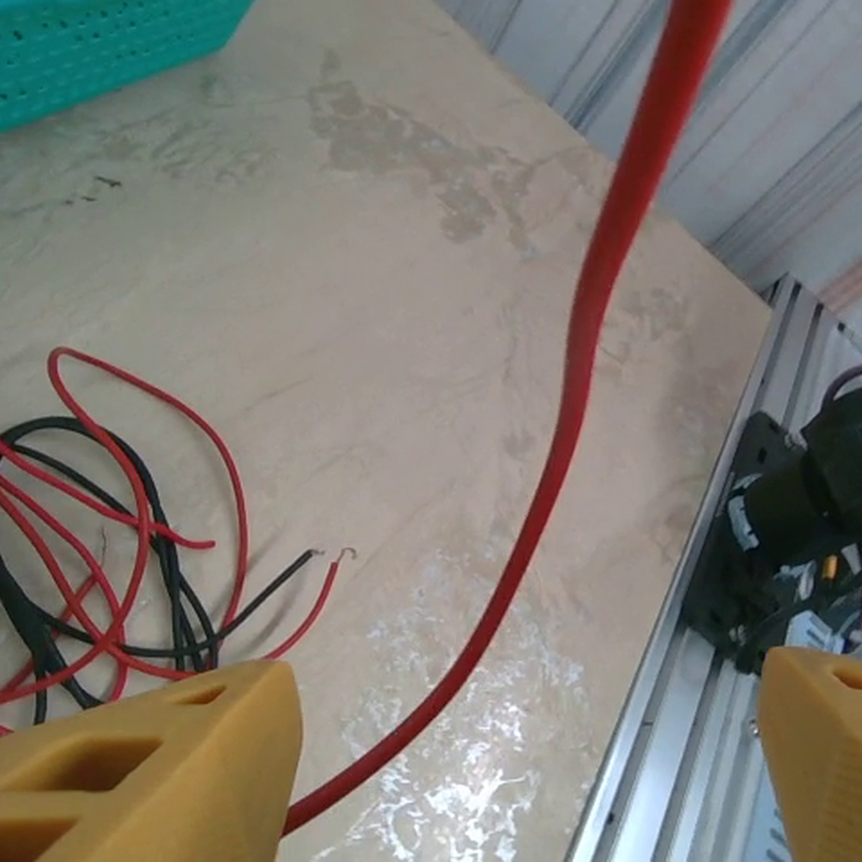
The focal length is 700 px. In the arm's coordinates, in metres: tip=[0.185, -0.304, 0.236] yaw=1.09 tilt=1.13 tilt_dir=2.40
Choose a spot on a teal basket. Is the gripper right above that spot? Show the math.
Teal basket: at (27, 58)
Going straight down, the gripper lands at: (226, 820)
Gap right in the picture: about -0.159 m
Gap up in the picture: about 0.268 m
Picture right, in the arm's axes = (cos(yaw), sin(yaw)) = (cos(1.09), sin(1.09)) = (0.462, 0.887)
Picture up, in the arm's axes = (-sin(yaw), cos(yaw)) = (-0.887, 0.462)
Move = gap right * picture right + gap up * picture up = -0.159 * (0.462, 0.887) + 0.268 * (-0.887, 0.462) = (-0.311, -0.017) m
Target = tip + move = (0.185, -0.304) + (-0.311, -0.017) = (-0.126, -0.321) m
Distance to move = sqrt((-0.311)^2 + (-0.017)^2) = 0.311 m
Lined up (within 0.02 m)? 0.311 >= 0.02, so no
